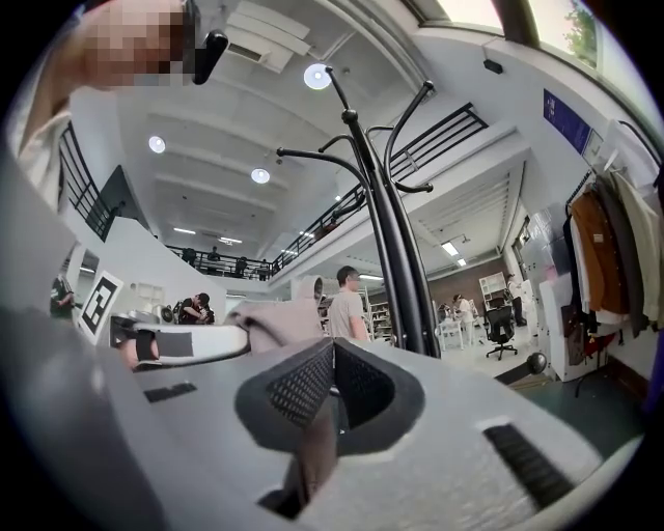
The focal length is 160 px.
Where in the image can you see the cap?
(275, 324)

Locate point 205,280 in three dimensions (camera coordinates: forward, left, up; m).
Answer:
(3.733, 3.605, -0.563)

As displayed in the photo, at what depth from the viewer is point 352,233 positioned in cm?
280.4

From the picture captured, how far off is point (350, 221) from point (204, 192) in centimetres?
609.5

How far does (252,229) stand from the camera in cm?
745.0

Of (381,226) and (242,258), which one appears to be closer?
(381,226)

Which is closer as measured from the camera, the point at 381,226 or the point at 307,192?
the point at 381,226

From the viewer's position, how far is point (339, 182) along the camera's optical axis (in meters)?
3.844

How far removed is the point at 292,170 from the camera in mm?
5031

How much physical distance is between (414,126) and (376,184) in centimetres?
346.3

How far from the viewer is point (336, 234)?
10.015 feet

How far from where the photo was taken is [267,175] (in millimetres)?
3886

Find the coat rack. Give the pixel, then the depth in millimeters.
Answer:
[388, 229], 230 millimeters

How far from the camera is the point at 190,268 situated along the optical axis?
350.4cm

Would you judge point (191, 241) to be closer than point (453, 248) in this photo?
No

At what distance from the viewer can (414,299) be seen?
19.5cm

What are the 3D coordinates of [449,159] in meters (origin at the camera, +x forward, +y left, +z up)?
(1.465, -1.449, 1.259)

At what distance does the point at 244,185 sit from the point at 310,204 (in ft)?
8.972

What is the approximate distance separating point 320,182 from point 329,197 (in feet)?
2.521
